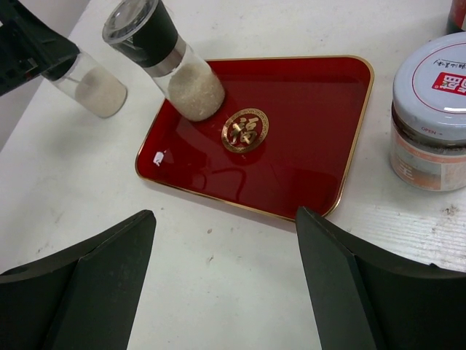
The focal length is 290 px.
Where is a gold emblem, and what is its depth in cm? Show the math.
Position in the image: (245, 130)
Edges: (223, 141), (267, 119)
Apparent size = sqrt((267 - 223)^2 + (141 - 119)^2) = 49 px
Real size ≈ 5.4 cm
Depth = focal length * real size / apparent size = 290 * 5.4 / 49 = 32.0 cm
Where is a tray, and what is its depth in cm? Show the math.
Position in the image: (301, 105)
Edges: (231, 203), (272, 58)
Apparent size = sqrt((272 - 231)^2 + (203 - 58)^2) = 151 px
Real size ≈ 16.3 cm
Depth = focal length * real size / apparent size = 290 * 16.3 / 151 = 31.3 cm
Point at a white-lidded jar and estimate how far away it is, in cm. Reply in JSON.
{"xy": [427, 152], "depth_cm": 16.6}
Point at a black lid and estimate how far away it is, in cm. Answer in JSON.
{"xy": [140, 29], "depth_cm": 23.1}
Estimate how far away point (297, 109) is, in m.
0.29
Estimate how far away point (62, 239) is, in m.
0.38
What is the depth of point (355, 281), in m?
0.08
